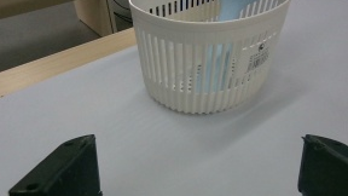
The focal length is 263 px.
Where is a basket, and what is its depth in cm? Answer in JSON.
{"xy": [213, 58], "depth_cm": 22.1}
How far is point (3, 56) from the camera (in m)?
1.682
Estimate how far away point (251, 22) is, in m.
0.207
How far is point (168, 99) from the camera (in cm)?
27.2
